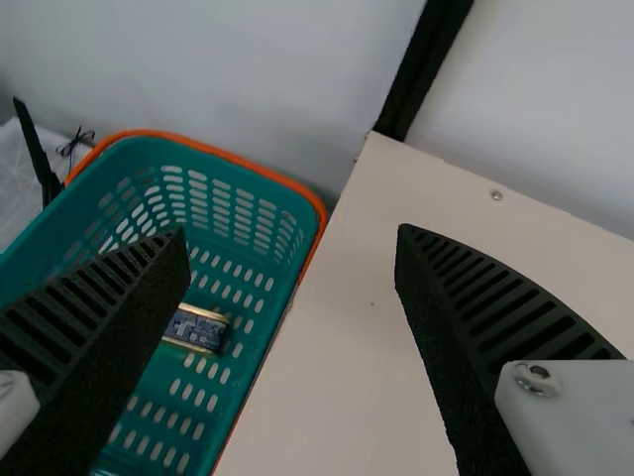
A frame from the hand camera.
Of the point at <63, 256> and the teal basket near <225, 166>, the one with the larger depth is the teal basket near <225, 166>.
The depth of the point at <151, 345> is 10.9 centimetres.
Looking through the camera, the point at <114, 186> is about 45.9 centimetres away.
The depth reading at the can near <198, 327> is 49.6 centimetres.
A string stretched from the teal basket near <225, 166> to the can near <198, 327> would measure 20.9 centimetres.
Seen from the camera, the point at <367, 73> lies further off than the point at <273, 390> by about 16.5 centimetres.
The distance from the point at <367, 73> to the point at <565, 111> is 22.8 centimetres.
